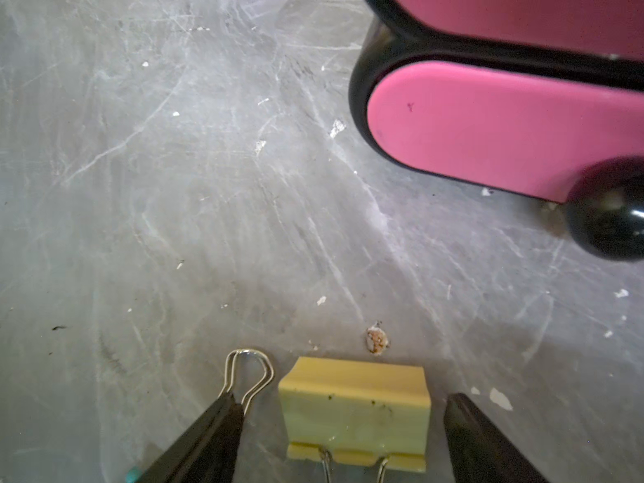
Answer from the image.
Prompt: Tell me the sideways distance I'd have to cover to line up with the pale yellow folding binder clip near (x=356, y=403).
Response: 5 mm right

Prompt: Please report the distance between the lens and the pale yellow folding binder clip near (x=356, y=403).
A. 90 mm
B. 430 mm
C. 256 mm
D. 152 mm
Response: A

